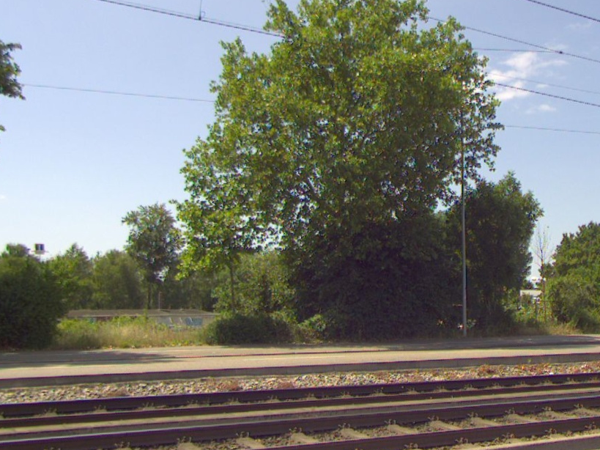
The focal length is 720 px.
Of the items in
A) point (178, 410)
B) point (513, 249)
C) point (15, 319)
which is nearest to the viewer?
point (178, 410)

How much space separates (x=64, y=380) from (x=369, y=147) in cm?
1988

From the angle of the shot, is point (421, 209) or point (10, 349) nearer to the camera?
point (10, 349)

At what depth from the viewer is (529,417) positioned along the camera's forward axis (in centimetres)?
828

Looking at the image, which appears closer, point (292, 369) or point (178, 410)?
point (178, 410)

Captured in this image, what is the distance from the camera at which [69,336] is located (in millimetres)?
24618

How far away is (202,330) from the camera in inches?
1042

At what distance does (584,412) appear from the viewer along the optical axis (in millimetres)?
8600

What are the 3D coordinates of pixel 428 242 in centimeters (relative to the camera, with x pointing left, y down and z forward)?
(-598, 77, 3313)

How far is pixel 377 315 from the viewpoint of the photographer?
98.2 feet

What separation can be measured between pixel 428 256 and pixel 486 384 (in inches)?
859

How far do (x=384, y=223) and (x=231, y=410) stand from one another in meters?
21.8

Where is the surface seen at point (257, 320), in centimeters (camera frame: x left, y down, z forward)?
(155, 350, 2755)

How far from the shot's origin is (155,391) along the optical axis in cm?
1098

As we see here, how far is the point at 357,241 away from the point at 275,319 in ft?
14.7

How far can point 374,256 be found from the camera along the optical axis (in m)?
29.7

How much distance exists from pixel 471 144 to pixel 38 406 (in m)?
24.7

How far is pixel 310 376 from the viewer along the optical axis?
42.7 feet

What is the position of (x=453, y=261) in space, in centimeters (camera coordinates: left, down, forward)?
(-736, 166, 3375)

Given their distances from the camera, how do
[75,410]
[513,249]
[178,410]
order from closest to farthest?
[178,410]
[75,410]
[513,249]

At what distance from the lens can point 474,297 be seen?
33.5 metres

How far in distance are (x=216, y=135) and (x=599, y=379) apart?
61.7 feet
